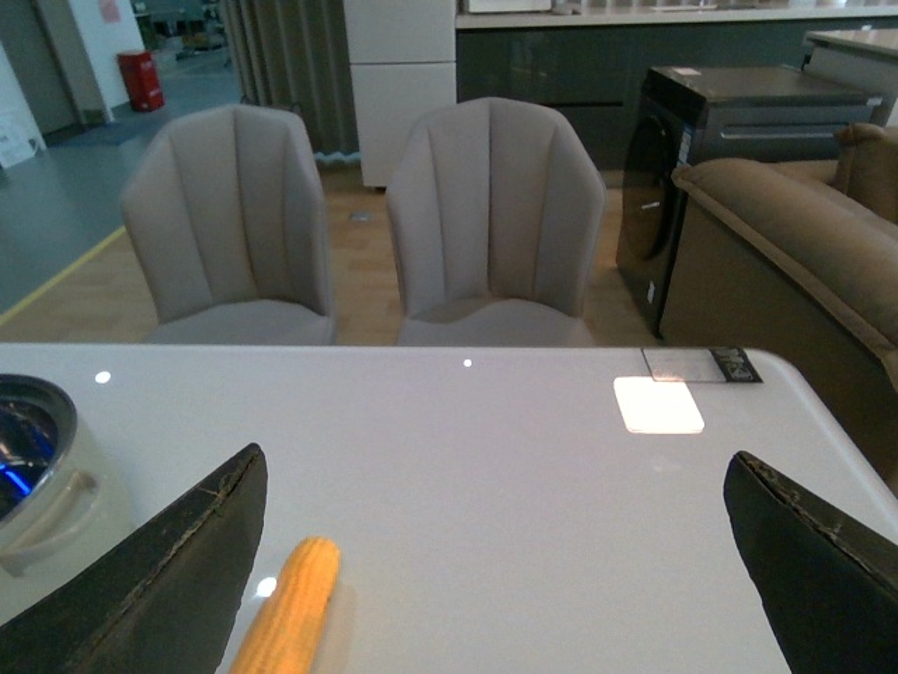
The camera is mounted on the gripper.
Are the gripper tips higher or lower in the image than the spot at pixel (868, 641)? higher
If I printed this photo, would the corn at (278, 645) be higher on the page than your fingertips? no
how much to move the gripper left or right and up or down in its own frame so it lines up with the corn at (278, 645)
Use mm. left: 123, down: 290
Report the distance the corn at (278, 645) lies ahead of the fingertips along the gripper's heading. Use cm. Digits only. 14.4
